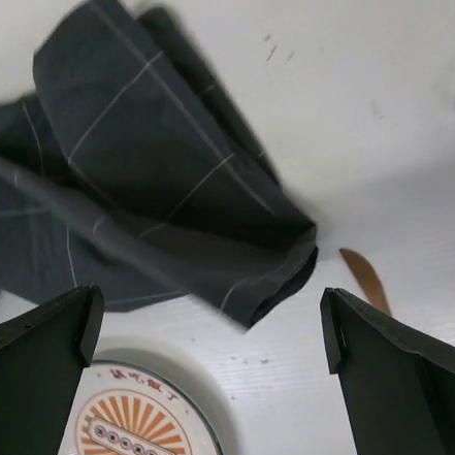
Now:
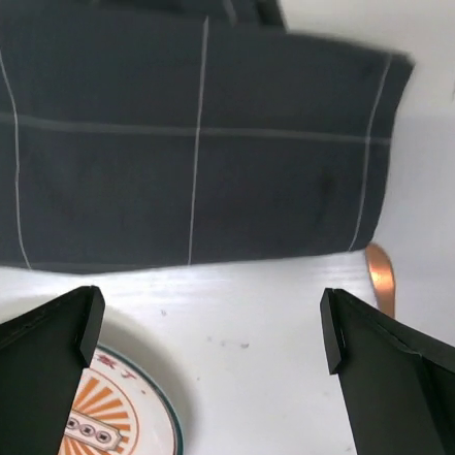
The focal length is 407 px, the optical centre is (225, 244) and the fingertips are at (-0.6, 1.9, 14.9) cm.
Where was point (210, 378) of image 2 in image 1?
[242, 397]
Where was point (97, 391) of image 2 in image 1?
[153, 416]
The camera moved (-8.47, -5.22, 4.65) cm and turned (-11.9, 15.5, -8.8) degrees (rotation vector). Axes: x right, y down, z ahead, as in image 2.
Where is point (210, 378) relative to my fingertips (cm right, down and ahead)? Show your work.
In image 1: (242, 397)
Lens distortion: small
Without the rotation = (242, 397) rotated by (11.9, -15.5, 8.8) degrees = (115, 302)
Shift in x = 115 - 210 = -95 px
Pixels from centre = 115 - 225 = -110 px
Depth = (focal length * move right - pixels from centre * move ahead) / shift = (407 * (-8.47) - (-110) * 4.65) / (-95) = (-3447.29 - (-511.5)) / (-95) = -2935.79 / (-95) = 30.9 cm
Right of the camera = (x - centre x) * depth / focal length = (210 - 225) * 30.9 / 407 = -1.1 cm
Down from the camera = (y - centre y) * depth / focal length = (378 - 244) * 30.9 / 407 = 10.2 cm
From the fingertips = (right, down, depth) - fingertips = (-1.1, 10.2, 30.9) - (-0.6, 1.9, 14.9) = (-0.5, 8.3, 16.0) cm
Is that point where the fingertips would close? no
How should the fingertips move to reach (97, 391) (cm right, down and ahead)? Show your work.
In image 1: (153, 416)
Lens distortion: small
Without the rotation = (153, 416) rotated by (11.9, -15.5, 8.8) degrees = (19, 313)
Shift in x = 19 - 97 = -78 px
Pixels from centre = 19 - 225 = -206 px
Depth = (focal length * move right - pixels from centre * move ahead) / shift = (407 * (-8.47) - (-206) * 4.65) / (-78) = (-3447.29 - (-957.9)) / (-78) = -2489.39 / (-78) = 31.9 cm
Right of the camera ≈ -10.2 cm
Down from the camera ≈ 11.6 cm
From the fingertips = (right, down, depth) - fingertips = (-10.2, 11.6, 31.9) - (-0.6, 1.9, 14.9) = (-9.6, 9.7, 17.0) cm
Is that point where the fingertips would close? no
